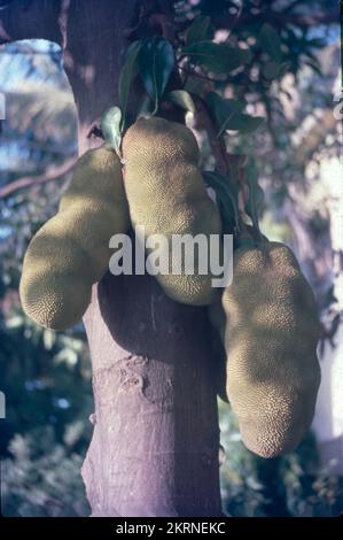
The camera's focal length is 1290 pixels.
**Tell me if the large jackfruit @ [271, 348] would slide into a 0.2 m opening without touching the sides.
[A] Yes
[B] No**
A

**What's the physical length of the large jackfruit @ [271, 348]?
[A] 0.2 m
[B] 0.4 m
[C] 0.1 m**
B

**Looking at this photo, what's the depth of the large jackfruit @ [271, 348]?
[A] 2.3 m
[B] 1.5 m**
A

